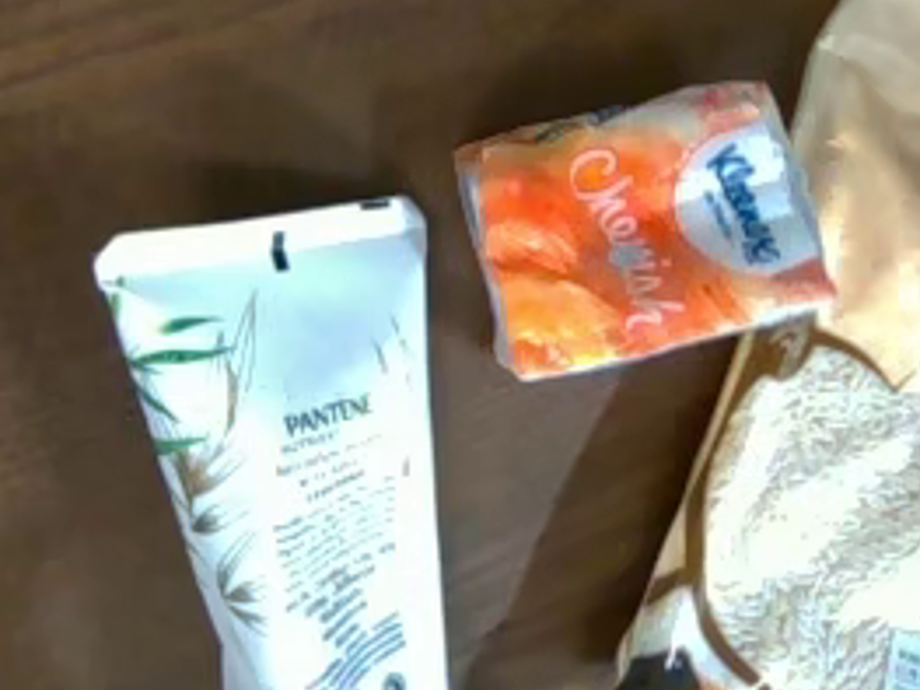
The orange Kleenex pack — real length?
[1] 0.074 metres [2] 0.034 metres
[1]
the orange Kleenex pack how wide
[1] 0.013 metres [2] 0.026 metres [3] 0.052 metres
[3]
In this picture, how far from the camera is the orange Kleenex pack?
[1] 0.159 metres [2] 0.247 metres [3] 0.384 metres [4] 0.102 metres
[2]
